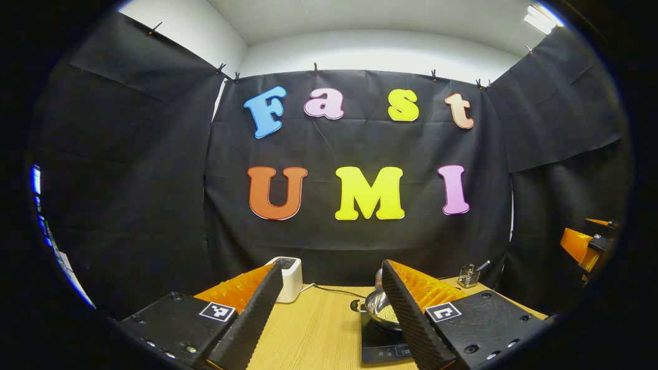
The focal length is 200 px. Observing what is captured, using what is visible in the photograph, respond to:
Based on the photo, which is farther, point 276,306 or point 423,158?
point 423,158

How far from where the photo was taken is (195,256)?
2.468 feet

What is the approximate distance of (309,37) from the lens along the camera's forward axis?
4.836 ft

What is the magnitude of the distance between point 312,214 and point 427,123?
844 millimetres

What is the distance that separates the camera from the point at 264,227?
0.915m

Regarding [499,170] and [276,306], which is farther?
[499,170]

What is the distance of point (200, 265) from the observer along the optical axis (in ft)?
2.511

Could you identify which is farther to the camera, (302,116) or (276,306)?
(302,116)

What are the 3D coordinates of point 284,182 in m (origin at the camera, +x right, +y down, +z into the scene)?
(-0.215, -0.015, 0.949)

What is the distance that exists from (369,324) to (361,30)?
2.522 metres

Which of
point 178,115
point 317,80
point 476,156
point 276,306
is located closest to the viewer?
point 276,306

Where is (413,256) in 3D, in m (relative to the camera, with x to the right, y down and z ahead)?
(0.412, 0.406, 0.870)

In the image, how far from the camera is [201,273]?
0.754m

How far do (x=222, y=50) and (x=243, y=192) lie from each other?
154.7 cm

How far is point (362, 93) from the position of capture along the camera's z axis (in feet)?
3.315

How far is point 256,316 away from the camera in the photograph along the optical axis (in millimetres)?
82

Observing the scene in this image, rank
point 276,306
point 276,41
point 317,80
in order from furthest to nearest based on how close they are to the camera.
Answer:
1. point 276,41
2. point 317,80
3. point 276,306

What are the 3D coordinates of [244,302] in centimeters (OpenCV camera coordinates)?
(-4.7, 7.4, 8.5)

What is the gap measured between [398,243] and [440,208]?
294 millimetres

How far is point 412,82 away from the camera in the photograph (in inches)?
40.69

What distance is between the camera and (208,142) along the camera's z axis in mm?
962

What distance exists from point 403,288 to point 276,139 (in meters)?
0.989

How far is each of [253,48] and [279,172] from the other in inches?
65.95
